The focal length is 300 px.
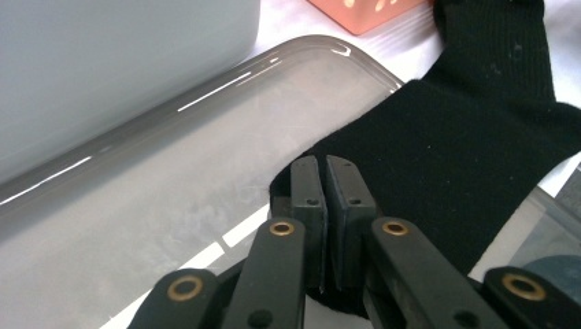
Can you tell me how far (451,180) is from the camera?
5.81 inches

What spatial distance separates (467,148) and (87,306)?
0.186 metres

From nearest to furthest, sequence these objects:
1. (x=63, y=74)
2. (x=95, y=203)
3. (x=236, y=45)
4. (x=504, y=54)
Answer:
(x=63, y=74) < (x=95, y=203) < (x=236, y=45) < (x=504, y=54)

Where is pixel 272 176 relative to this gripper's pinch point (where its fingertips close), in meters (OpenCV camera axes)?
(-0.019, -0.002, 0.031)

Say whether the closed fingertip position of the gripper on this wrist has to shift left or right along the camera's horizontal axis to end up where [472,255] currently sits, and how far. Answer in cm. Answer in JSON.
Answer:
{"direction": "right", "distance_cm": 6.7}

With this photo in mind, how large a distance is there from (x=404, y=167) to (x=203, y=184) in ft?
0.320

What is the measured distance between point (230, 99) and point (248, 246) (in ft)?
0.269

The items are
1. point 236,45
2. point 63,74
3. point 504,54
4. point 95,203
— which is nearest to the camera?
point 63,74

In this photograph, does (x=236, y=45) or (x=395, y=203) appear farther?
(x=236, y=45)

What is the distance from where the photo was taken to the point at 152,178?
13.8cm

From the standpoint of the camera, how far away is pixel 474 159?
154 mm

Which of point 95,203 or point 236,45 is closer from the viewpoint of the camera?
point 95,203

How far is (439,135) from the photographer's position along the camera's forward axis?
0.521ft

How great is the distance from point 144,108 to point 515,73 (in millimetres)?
222

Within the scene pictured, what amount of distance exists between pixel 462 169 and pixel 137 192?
0.158 metres

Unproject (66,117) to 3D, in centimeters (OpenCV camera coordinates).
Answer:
(-9.3, -2.0, 12.2)

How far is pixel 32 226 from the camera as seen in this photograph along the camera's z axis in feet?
0.402

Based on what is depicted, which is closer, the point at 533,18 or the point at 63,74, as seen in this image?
the point at 63,74

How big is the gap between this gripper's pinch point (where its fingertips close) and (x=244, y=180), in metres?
0.043

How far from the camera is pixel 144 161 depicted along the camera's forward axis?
0.142 meters

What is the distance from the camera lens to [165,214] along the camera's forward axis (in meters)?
0.130

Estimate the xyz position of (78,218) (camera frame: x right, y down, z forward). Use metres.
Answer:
(-0.091, 0.023, 0.126)

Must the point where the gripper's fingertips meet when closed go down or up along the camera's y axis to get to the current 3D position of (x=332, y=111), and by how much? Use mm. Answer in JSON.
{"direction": "up", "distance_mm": 37}

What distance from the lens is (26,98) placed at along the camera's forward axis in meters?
0.106

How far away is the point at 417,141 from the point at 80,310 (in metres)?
0.166

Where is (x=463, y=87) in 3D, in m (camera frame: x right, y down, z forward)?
(0.104, -0.047, 0.178)

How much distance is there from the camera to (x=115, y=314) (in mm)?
110
